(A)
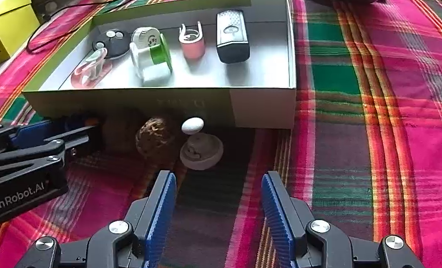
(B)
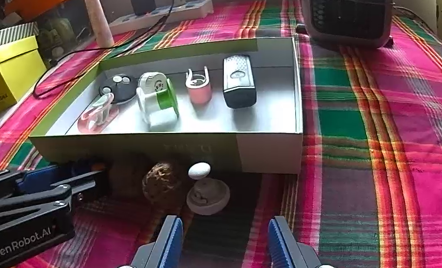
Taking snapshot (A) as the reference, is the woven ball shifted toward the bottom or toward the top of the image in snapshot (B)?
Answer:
toward the bottom
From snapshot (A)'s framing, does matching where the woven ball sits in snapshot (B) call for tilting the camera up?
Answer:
yes
